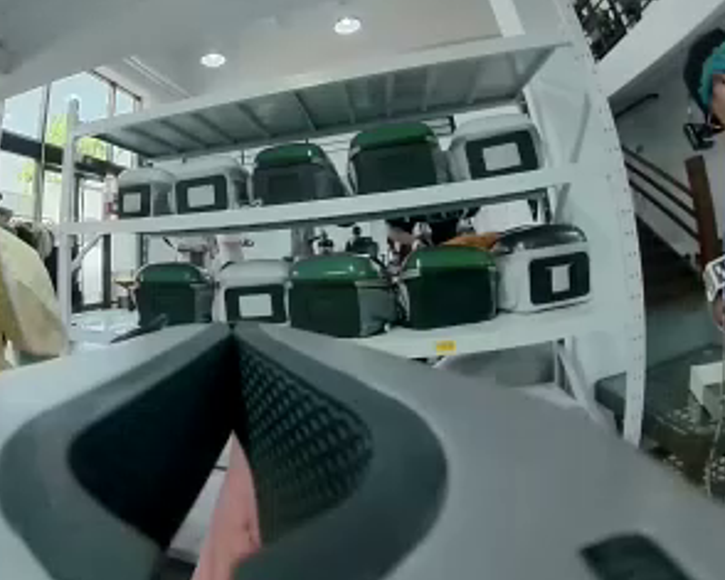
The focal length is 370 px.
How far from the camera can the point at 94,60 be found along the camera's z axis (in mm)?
1676

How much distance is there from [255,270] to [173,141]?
795 mm

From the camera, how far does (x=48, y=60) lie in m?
1.58

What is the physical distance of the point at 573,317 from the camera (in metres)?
1.13

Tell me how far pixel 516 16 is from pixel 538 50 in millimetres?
550

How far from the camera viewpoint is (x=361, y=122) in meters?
1.59

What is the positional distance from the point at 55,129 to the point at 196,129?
4443mm

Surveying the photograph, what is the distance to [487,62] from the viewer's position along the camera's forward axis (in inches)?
43.89

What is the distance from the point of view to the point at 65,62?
5.301 feet

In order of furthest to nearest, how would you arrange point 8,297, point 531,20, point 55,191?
point 55,191 → point 531,20 → point 8,297

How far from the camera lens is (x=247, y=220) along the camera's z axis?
111.0 centimetres

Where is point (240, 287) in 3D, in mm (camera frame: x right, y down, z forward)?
(-433, 6, 1341)

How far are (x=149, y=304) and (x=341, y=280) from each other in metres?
0.77

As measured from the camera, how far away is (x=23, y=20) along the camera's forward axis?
1282mm

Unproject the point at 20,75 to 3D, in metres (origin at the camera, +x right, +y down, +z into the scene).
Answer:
(-2.443, -1.389, 1.625)

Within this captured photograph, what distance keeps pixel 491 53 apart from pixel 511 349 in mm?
1186

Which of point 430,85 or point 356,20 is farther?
point 356,20

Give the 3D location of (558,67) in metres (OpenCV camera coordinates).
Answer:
(0.884, -0.833, 1.385)

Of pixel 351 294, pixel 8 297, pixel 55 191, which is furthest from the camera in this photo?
pixel 55 191

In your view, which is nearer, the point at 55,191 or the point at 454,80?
the point at 454,80

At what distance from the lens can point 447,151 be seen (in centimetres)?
123.6

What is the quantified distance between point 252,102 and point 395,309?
86.8 cm
